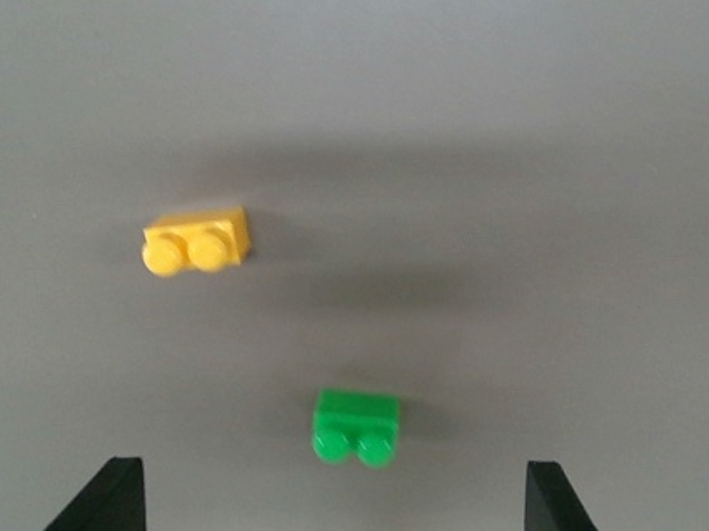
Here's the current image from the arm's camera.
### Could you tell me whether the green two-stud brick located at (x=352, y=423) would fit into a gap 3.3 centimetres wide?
No.

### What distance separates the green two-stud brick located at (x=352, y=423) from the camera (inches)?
19.1

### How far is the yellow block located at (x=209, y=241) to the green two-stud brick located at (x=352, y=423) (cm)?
17.4

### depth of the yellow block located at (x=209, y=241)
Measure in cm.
43.5

